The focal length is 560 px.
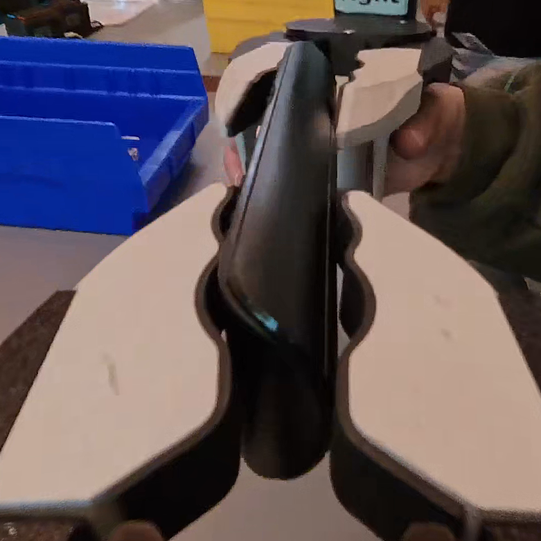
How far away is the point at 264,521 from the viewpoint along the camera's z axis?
0.871ft

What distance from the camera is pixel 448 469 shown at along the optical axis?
0.07m

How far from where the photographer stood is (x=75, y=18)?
89.1 cm

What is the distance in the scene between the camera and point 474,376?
0.257 feet

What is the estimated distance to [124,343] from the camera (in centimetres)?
8.4

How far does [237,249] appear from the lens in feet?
0.31

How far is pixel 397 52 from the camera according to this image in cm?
24.0
